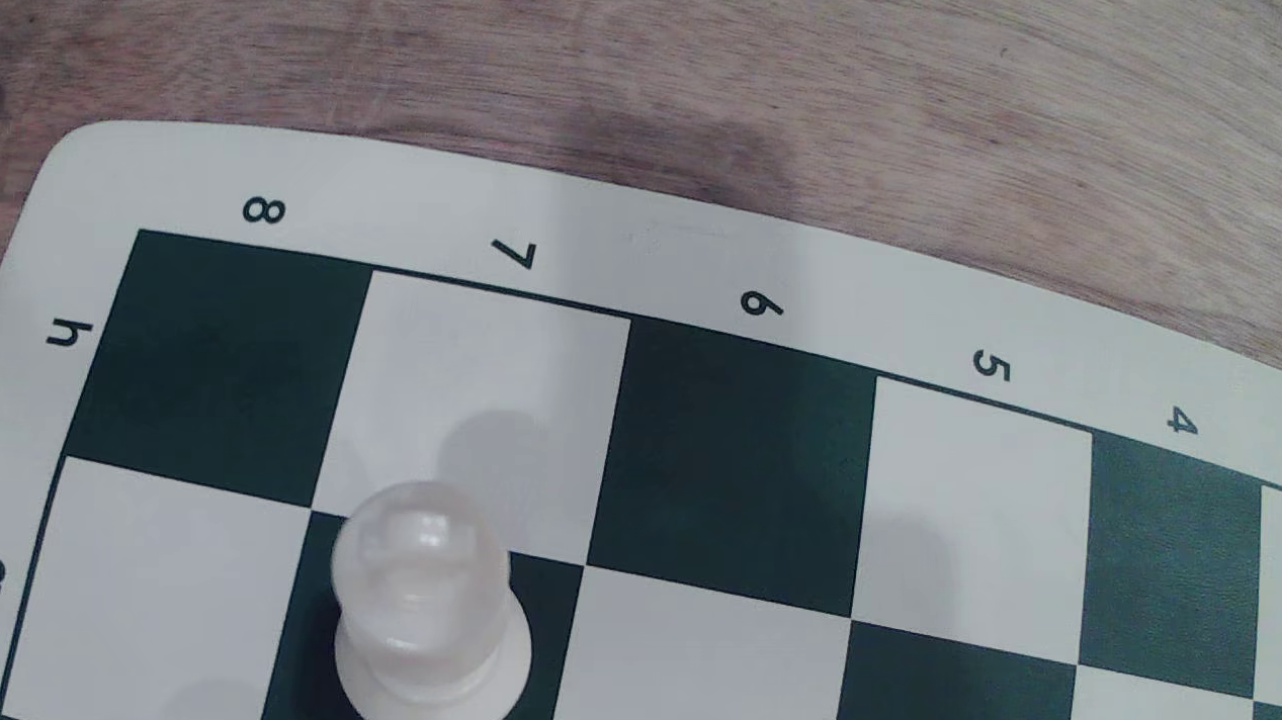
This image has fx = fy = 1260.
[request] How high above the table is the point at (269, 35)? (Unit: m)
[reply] Its height is 0.000 meters.
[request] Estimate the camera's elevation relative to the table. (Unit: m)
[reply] The camera is at 0.160 meters.
